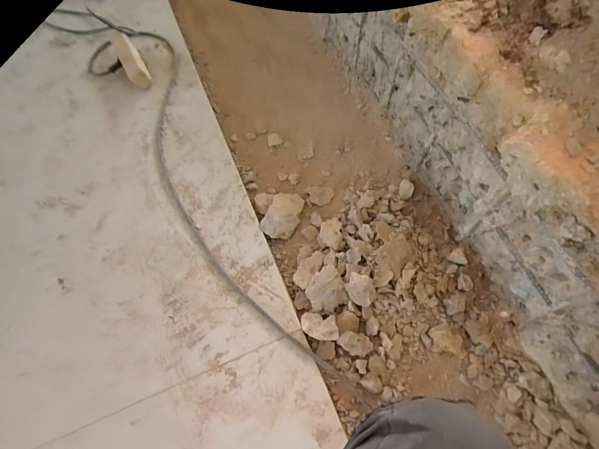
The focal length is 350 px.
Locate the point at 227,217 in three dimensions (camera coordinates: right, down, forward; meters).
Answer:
(-0.153, -0.016, 0.747)

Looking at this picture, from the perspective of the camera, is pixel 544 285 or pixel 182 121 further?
pixel 182 121

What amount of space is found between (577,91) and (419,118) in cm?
25.1

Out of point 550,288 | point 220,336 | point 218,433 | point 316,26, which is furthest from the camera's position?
point 316,26

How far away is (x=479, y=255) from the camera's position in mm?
655

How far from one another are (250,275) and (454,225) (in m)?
0.415

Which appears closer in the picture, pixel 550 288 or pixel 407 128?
pixel 550 288

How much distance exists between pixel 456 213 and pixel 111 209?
728 millimetres

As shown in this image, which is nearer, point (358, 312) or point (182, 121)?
point (358, 312)

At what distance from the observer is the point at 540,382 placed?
22.09 inches

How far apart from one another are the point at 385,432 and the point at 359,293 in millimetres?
299

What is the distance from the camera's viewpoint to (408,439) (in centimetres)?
30.9

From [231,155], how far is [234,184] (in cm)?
9.2

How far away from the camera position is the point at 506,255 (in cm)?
58.7

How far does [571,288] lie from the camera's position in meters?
0.484

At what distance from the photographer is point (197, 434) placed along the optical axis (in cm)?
58.9

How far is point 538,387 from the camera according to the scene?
1.845ft

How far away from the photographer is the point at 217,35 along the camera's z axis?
3.335 feet

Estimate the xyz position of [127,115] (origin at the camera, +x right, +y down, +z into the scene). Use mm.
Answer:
(-424, -269, 870)

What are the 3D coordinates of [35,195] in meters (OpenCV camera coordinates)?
(-0.553, -0.061, 0.740)

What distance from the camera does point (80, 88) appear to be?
90.8 centimetres

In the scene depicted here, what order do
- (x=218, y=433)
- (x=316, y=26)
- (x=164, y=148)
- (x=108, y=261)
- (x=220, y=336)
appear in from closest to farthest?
(x=218, y=433), (x=220, y=336), (x=108, y=261), (x=164, y=148), (x=316, y=26)

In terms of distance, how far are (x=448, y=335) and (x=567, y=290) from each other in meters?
0.194
